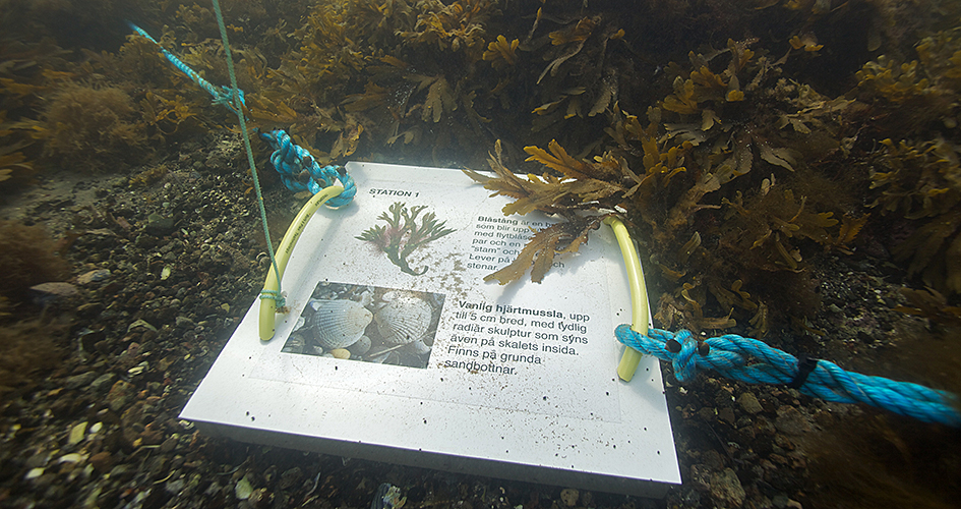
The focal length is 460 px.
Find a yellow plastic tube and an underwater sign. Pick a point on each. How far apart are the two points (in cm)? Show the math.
Yellow plastic tube: pixel (635, 295), depth: about 40.4 cm
Underwater sign: pixel (445, 346), depth: about 39.7 cm
Offset in the image plane: about 17.2 cm
Depth offset = 40.4 - 39.7 = 0.7 cm
Straight-line distance = sqrt(offset in the image plane^2 + depth offset^2) = sqrt(17.2^2 + 0.7^2) = 17.2 cm
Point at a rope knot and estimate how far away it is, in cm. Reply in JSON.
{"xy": [307, 169], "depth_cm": 52.8}
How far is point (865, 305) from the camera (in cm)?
43.9
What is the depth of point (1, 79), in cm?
55.2
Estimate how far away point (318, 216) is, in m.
0.498
